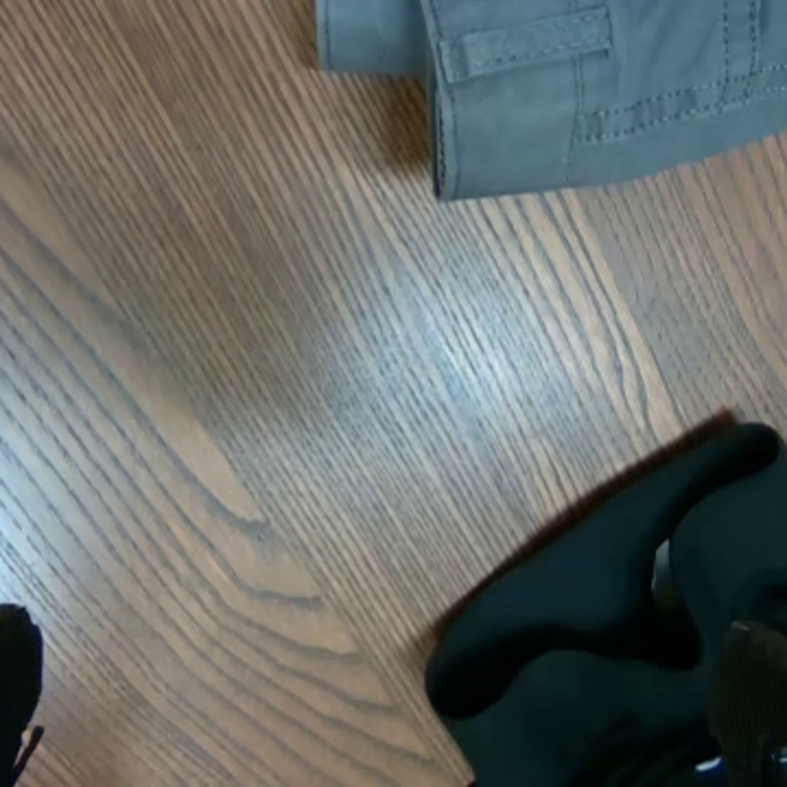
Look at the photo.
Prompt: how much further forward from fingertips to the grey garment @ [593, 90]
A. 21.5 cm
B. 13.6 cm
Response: B

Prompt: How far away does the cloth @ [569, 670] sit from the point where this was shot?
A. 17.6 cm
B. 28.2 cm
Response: B

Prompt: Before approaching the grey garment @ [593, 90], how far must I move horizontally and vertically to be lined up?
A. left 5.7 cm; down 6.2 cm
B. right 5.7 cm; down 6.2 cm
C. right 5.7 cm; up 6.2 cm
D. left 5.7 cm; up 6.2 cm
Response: C

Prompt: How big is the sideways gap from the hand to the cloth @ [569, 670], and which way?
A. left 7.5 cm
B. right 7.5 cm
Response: B

